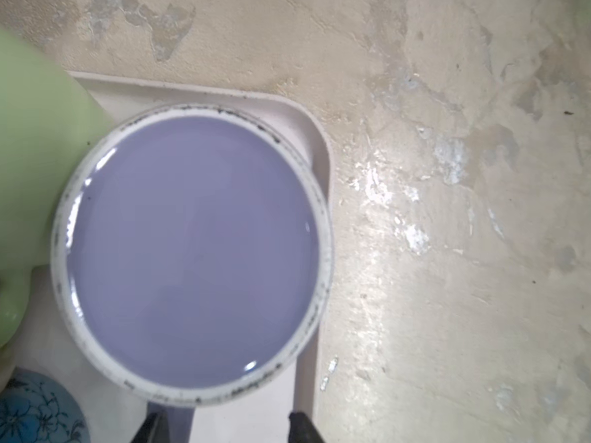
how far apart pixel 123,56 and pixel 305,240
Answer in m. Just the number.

0.147

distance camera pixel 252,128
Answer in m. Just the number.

0.085

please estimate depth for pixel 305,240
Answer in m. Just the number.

0.086

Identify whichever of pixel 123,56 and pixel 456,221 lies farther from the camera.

pixel 456,221

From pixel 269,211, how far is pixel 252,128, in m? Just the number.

0.020

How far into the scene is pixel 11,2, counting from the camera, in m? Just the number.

0.148

